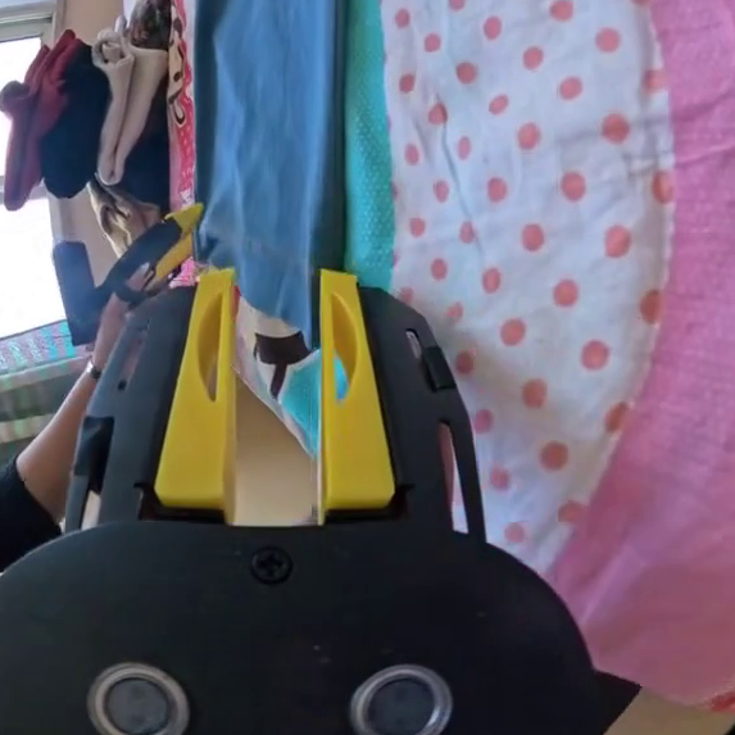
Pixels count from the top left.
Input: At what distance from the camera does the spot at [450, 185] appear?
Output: Roughly 9.5 centimeters
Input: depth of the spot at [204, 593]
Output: Roughly 4.5 centimeters
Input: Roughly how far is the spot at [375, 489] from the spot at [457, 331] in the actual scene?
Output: Roughly 5.4 centimeters
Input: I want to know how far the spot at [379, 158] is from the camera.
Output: Roughly 10.9 centimeters
